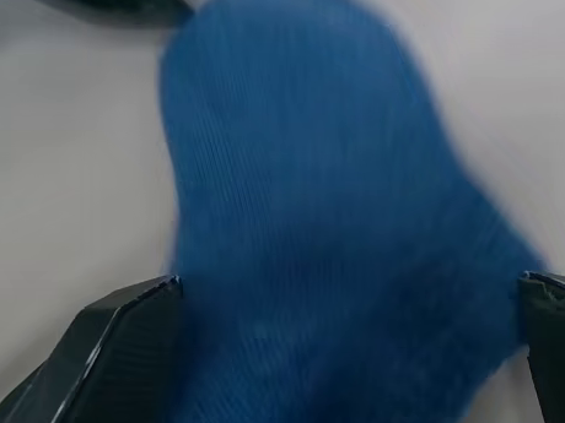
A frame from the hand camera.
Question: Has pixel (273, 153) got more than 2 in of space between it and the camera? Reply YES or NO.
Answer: YES

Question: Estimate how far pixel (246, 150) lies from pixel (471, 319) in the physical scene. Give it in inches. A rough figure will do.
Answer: approximately 2 in

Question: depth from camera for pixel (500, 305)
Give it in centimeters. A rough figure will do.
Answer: approximately 9 cm

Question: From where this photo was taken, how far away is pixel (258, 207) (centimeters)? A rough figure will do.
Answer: approximately 10 cm

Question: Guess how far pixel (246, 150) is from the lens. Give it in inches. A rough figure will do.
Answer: approximately 4 in

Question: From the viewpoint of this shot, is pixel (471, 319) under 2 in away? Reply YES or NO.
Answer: NO

